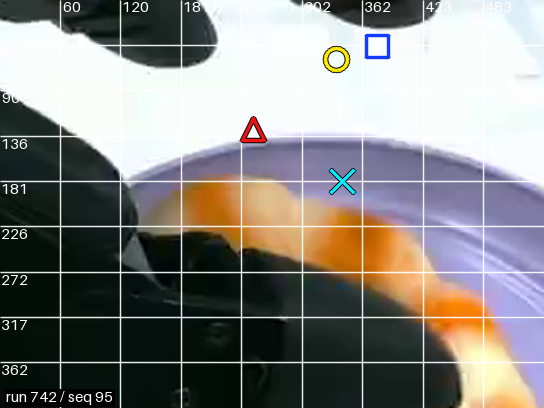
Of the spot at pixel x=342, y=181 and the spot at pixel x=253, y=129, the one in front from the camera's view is the spot at pixel x=342, y=181.
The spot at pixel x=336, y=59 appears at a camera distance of 35.9 cm.
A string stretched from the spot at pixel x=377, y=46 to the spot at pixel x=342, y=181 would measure 11.7 cm.
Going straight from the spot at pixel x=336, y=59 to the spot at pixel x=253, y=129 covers 6.3 cm.
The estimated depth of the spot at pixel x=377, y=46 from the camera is 36.7 cm.
